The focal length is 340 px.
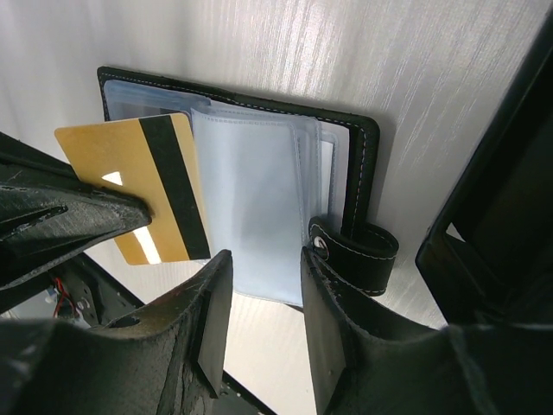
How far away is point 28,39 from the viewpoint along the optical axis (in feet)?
0.71

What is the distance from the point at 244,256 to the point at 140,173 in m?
0.06

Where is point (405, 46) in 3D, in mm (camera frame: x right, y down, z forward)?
(38, -48, 99)

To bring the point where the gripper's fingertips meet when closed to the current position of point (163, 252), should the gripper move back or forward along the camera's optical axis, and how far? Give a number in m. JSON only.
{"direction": "forward", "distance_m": 0.034}

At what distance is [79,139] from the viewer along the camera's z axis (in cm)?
13.9

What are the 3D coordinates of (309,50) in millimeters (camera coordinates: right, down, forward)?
(11, -55, 116)

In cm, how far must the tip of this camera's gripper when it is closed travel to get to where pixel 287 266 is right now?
1.3

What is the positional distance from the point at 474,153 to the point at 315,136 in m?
0.05

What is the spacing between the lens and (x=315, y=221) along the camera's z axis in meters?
0.13

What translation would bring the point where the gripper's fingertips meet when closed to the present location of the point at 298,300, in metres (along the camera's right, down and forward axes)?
(0.015, 0.024, 0.017)

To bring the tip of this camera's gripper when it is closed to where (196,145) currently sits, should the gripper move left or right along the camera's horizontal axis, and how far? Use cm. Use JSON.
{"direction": "left", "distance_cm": 3.1}

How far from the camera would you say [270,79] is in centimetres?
12.9

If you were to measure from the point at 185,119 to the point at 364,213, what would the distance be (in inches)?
3.20

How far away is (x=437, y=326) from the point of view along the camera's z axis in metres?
0.13

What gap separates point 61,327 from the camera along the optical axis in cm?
3.3

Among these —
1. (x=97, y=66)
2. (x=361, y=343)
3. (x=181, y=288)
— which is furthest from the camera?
(x=97, y=66)

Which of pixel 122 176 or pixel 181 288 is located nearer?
pixel 181 288

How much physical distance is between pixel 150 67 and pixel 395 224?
13.5 cm

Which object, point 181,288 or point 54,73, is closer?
point 181,288

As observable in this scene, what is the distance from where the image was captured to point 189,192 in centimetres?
16.1

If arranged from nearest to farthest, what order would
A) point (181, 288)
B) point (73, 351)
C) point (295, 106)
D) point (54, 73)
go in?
1. point (73, 351)
2. point (181, 288)
3. point (295, 106)
4. point (54, 73)

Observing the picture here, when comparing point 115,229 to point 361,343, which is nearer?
point 361,343

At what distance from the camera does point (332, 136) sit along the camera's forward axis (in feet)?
0.39

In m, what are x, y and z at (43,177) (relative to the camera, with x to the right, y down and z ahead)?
(-0.100, -0.014, 0.144)

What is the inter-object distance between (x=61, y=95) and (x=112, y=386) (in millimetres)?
241

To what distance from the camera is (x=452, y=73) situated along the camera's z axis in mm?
95

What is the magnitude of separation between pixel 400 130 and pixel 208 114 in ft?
0.24
